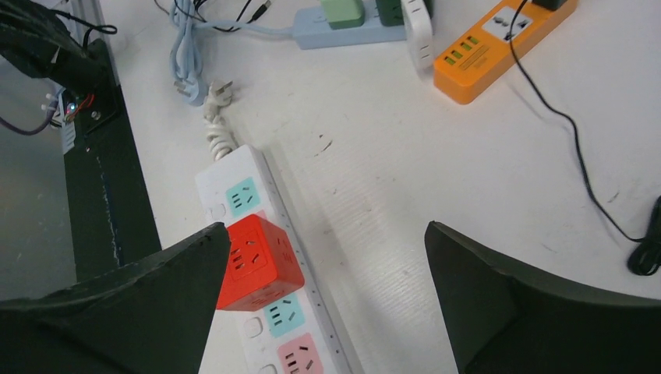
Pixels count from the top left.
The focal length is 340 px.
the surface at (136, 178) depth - 45 cm
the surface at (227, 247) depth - 15 cm
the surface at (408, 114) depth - 36 cm
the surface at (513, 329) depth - 8 cm
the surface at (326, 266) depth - 33 cm
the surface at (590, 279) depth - 26 cm
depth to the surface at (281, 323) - 29 cm
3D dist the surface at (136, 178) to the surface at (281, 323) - 30 cm
